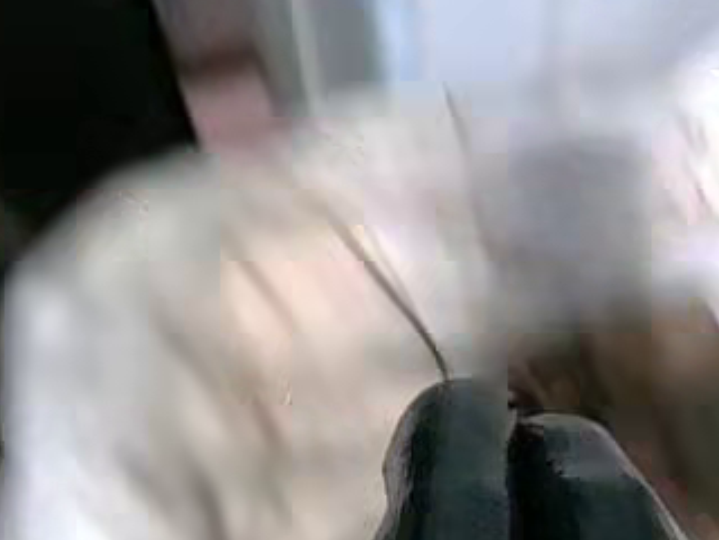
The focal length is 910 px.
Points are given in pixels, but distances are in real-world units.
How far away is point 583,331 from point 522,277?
0.029 meters

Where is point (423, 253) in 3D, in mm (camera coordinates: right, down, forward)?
(22, -6, 311)

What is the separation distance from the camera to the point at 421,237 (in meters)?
0.312

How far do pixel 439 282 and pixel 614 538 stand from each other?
0.800 feet

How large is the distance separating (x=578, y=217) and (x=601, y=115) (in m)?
0.038

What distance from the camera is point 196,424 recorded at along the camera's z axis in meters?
0.280

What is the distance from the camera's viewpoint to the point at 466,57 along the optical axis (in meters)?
0.329

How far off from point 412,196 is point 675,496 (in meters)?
0.132

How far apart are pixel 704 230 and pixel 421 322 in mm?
97

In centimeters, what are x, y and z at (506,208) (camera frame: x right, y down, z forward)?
(5.0, -2.1, 30.8)

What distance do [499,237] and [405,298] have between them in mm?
38

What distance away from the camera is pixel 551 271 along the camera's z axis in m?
0.293

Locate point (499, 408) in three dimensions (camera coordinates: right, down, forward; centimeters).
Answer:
(1.4, 1.4, 8.8)

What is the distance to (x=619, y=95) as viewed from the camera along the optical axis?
12.33 inches

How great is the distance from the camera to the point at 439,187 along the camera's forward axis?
0.317m

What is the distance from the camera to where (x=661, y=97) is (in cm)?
30.8

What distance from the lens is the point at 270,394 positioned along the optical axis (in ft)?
0.967

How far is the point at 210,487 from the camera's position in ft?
0.893
